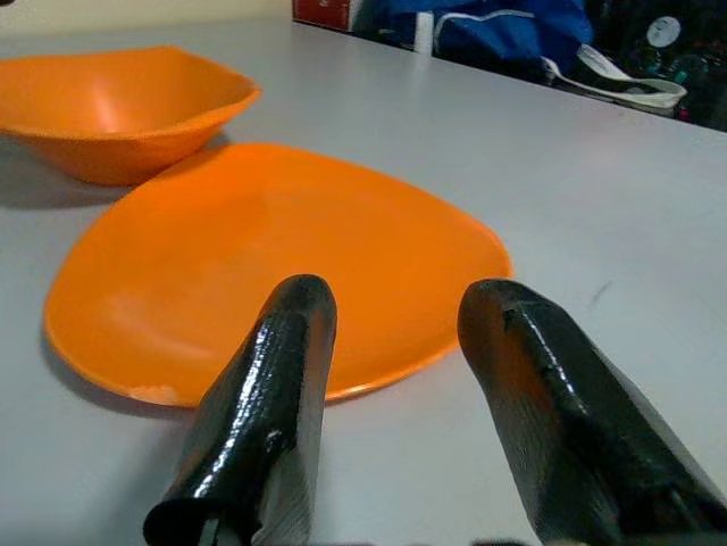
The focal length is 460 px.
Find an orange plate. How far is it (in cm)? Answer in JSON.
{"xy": [157, 295], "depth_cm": 22.0}
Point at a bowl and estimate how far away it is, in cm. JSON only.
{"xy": [115, 116], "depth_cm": 35.5}
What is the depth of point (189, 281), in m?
0.230
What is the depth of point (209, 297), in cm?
22.1
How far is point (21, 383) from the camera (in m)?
0.172
